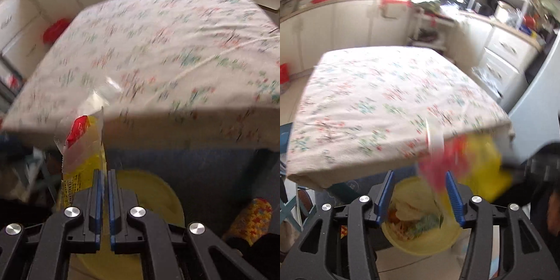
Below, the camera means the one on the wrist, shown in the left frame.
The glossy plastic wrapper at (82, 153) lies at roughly 14.9 cm from the camera.
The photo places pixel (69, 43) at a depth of 40.2 cm.
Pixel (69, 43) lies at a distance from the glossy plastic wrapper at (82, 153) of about 37.8 cm.
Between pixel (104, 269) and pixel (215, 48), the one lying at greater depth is pixel (104, 269).
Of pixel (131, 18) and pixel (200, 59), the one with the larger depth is pixel (131, 18).
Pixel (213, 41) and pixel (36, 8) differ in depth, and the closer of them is pixel (213, 41).
